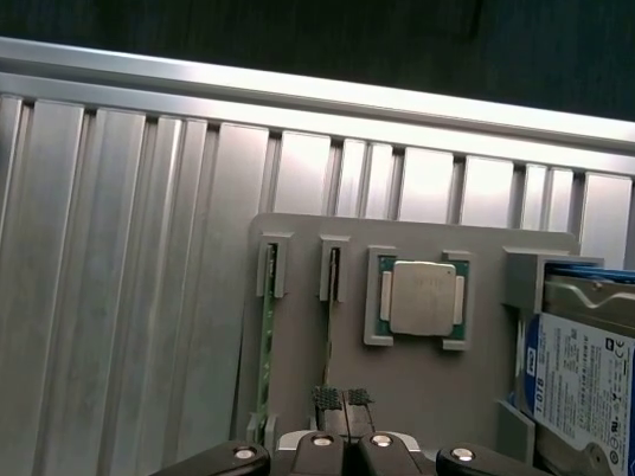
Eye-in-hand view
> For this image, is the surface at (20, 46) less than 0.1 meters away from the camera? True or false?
False.
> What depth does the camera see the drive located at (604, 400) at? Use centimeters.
20 centimeters.
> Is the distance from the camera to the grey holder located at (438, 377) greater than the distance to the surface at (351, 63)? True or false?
False.
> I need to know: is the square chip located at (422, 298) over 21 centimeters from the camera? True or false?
True.
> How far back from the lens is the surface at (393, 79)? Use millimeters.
1156 millimeters.
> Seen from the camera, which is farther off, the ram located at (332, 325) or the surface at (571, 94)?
The surface at (571, 94).
